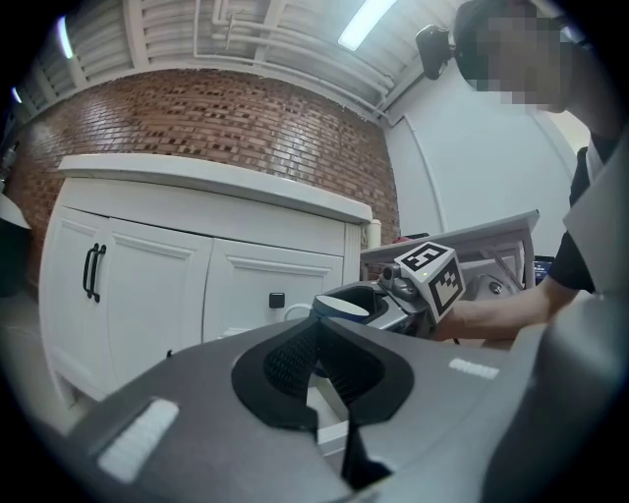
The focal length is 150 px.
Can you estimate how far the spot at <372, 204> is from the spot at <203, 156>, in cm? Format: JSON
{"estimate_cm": 128.1}

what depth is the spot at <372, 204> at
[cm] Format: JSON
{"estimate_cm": 117.4}

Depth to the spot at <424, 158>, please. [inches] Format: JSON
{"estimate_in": 41.9}

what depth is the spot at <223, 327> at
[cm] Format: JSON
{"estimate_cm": 23.8}

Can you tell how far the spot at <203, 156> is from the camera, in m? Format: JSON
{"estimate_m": 0.700}

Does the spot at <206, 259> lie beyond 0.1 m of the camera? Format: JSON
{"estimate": true}

